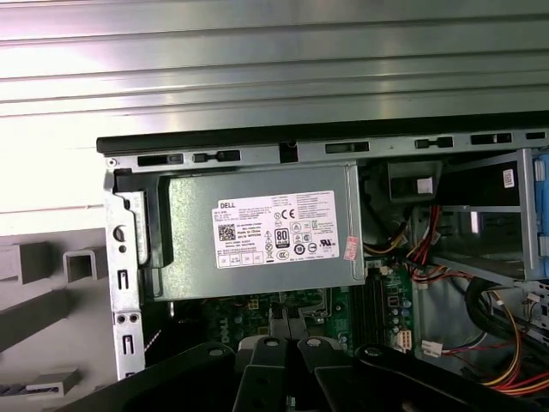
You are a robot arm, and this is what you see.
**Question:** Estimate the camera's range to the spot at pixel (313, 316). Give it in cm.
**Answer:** 35.5 centimeters

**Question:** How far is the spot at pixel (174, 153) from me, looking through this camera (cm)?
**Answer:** 20.2 centimeters

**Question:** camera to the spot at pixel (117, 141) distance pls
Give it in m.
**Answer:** 0.197 meters

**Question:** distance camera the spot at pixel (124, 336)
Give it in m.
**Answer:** 0.196 meters

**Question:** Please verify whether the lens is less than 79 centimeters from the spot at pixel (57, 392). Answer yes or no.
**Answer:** Yes

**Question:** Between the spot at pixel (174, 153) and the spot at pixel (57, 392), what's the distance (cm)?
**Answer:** 29.8 centimeters

